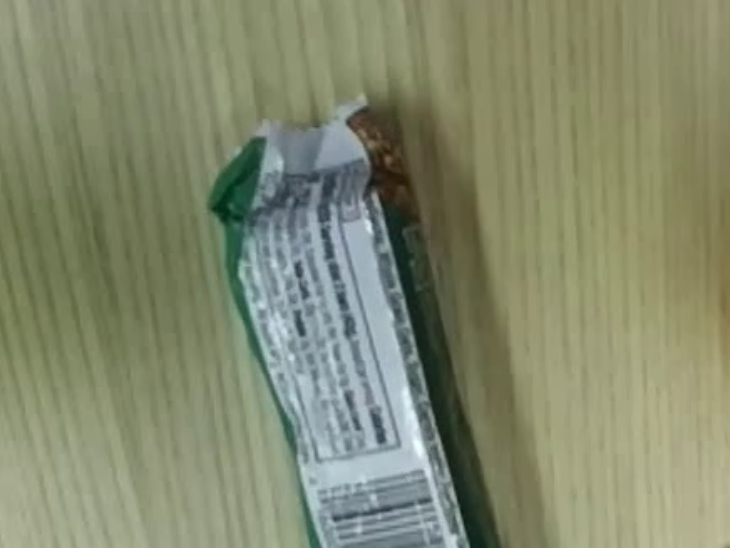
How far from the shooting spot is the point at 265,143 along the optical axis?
28.6cm

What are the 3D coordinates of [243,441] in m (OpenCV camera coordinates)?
(-0.029, 0.042, 0.314)

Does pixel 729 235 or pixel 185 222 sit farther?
pixel 185 222

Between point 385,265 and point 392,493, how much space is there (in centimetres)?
5.2

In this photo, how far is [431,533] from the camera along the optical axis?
28.2 centimetres

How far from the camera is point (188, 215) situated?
0.308m

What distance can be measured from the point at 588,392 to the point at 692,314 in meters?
0.032

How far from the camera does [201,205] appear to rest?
0.307 m

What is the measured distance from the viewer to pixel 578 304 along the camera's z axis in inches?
11.46

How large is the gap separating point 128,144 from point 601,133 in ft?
0.362

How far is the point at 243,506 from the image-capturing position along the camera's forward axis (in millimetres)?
317

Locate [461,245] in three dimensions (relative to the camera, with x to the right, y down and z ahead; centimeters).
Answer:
(2.3, -0.7, 29.5)

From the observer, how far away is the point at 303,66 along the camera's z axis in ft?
0.971

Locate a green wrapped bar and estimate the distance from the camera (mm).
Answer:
[359, 418], 278 mm

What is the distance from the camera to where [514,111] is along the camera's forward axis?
28.7 cm

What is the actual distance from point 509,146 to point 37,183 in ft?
0.365
